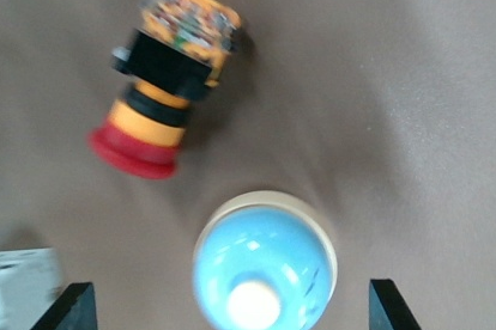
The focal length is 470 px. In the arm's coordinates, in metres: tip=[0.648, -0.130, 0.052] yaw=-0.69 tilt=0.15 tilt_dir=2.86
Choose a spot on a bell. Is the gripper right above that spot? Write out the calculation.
Bell: at (265, 270)
Spot straight below the gripper: (240, 265)
Error right in the picture ≈ 0.009 m
Error up in the picture ≈ -0.002 m
Picture right, in the arm's axes = (cos(yaw), sin(yaw)) = (cos(-0.69), sin(-0.69)) = (0.771, -0.637)
Picture up, in the arm's axes = (-sin(yaw), cos(yaw)) = (0.637, 0.771)
Move = error right · picture right + error up · picture up = 0.009 · (0.771, -0.637) + (-0.002) · (0.637, 0.771) = (0.006, -0.007) m
New position = tip + move = (0.648, -0.130) + (0.006, -0.007) = (0.654, -0.137) m
Length of the move = √(0.006² + (-0.007)²) = 0.009 m
Lined up (within 0.02 m)? 0.009 < 0.02, so yes
